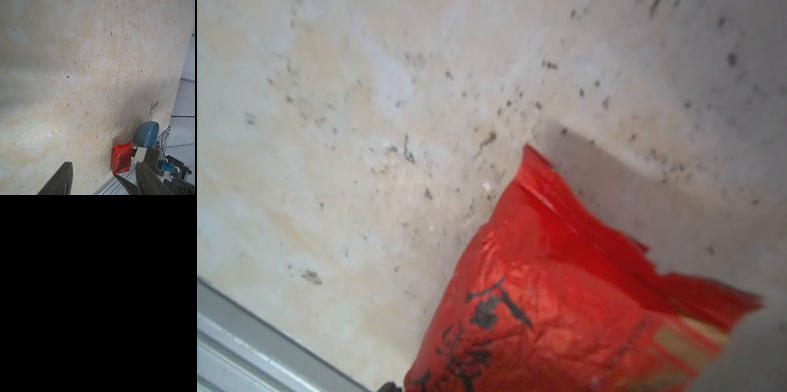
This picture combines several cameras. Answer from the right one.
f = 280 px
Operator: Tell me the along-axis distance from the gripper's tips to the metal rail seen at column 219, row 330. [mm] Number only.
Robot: 25
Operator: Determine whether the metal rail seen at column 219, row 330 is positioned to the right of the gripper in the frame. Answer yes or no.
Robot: No
